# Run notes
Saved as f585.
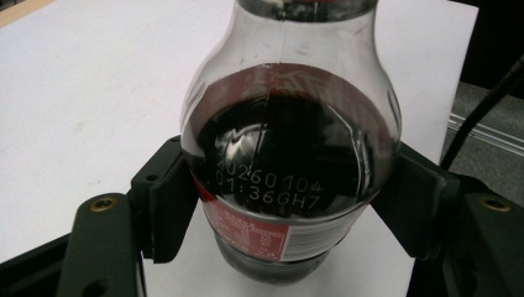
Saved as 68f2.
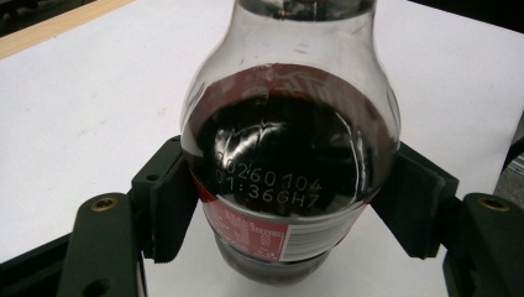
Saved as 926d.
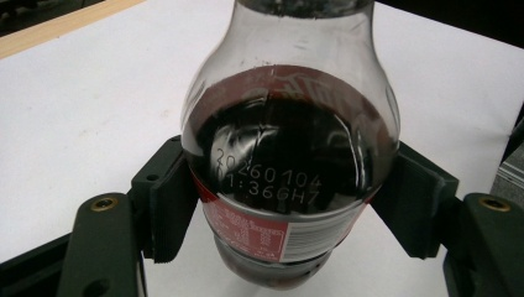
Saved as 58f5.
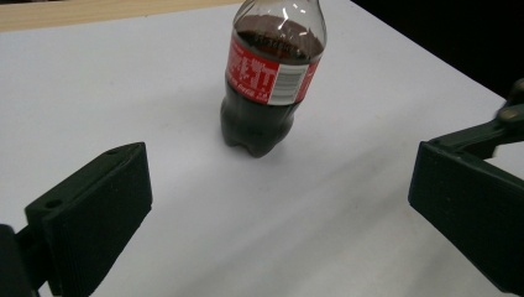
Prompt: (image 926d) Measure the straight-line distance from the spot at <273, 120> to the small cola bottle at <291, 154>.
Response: 0.9 cm

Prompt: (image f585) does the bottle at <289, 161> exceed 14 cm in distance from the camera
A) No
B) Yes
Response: A)

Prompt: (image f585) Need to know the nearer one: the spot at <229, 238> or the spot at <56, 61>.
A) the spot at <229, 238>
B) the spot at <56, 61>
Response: A)

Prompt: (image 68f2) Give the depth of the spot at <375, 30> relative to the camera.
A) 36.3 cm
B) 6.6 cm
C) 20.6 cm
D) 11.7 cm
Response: A)

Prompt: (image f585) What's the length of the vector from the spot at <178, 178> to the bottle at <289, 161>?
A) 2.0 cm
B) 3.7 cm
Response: B)

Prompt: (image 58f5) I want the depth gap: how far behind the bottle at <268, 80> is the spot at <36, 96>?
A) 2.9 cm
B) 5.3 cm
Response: B)

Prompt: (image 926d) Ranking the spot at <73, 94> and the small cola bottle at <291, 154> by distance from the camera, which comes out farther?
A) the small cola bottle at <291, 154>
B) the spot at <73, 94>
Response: B)

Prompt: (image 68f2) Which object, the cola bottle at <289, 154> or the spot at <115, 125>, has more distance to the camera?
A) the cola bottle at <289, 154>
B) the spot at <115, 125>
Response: B)

